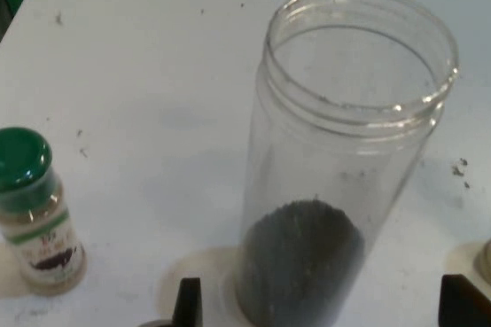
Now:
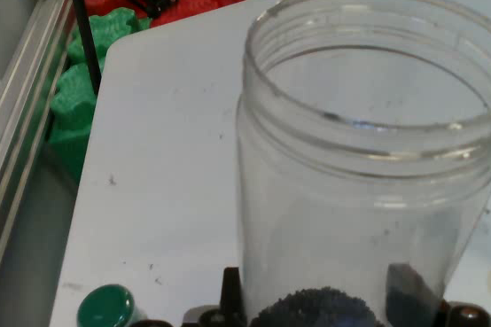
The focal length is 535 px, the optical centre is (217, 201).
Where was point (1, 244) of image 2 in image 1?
out of view
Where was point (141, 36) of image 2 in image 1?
out of view
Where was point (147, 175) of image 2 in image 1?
[103, 26]
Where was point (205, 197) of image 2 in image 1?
[164, 74]
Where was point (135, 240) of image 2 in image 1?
[67, 96]
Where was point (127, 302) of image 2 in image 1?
[41, 158]
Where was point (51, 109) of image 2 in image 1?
out of view
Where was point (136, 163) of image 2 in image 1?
[94, 9]
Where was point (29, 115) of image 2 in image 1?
out of view
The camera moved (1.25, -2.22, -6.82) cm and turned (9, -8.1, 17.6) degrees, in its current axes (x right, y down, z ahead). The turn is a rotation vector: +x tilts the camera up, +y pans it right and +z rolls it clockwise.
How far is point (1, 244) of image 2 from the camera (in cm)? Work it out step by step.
Match in image 1: out of view, so can't triangulate
Depth: about 63.0 cm
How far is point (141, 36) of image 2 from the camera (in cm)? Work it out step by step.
Match in image 1: out of view, so can't triangulate
Depth: about 75.9 cm
